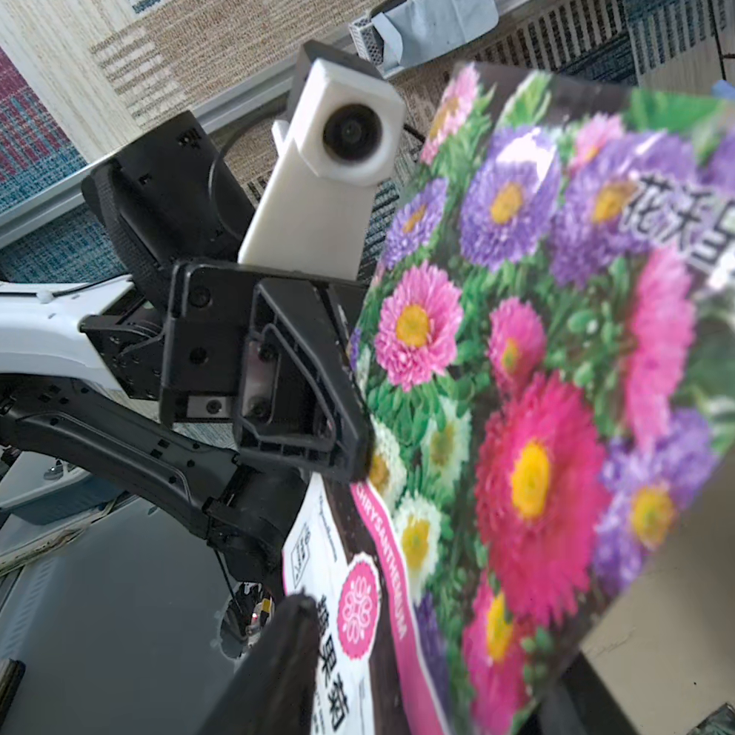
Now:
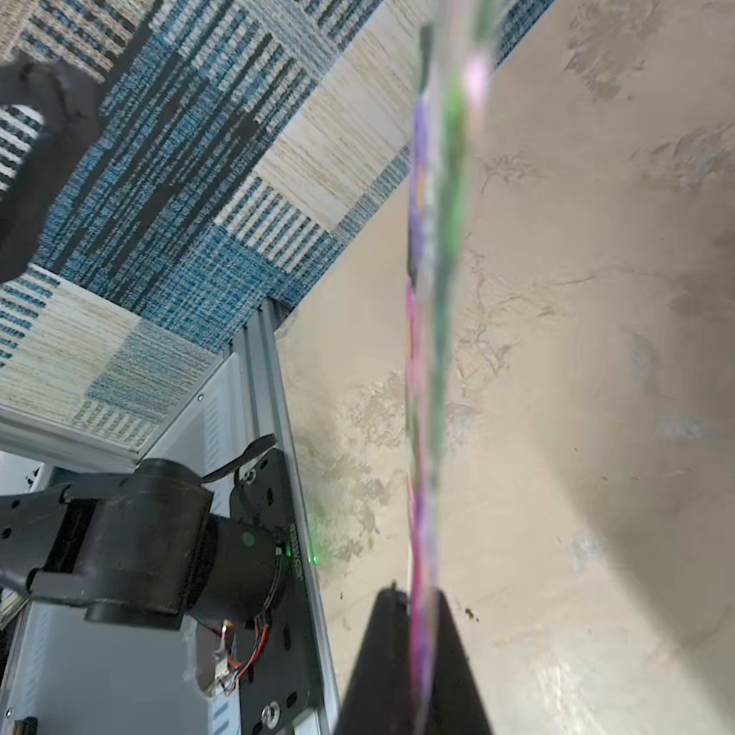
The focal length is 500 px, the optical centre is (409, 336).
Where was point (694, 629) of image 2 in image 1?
[612, 641]
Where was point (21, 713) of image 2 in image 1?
[1, 658]
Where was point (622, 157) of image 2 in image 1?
hidden
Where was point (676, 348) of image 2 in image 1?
hidden
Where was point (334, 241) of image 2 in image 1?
hidden
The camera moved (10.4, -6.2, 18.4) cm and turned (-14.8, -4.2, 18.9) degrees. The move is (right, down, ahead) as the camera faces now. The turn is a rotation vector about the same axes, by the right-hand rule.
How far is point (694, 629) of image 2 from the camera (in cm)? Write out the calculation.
Match in image 1: (612, 641)
Lens distortion: small, but non-square pixels can throw off triangulation
Estimated depth: about 20.1 cm
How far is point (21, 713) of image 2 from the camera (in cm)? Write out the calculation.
Match in image 1: (1, 658)
Lens distortion: small, but non-square pixels can throw off triangulation
Estimated depth: about 58.5 cm
